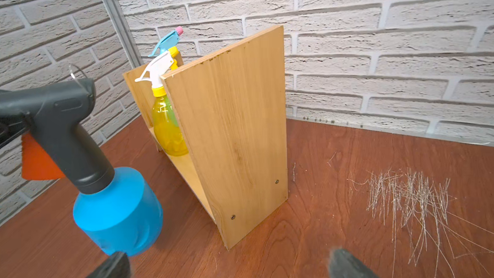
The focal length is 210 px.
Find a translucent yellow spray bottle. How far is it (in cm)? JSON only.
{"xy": [167, 131], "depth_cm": 43.7}
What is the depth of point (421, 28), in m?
0.402
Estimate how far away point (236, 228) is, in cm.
35.6
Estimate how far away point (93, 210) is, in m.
0.260
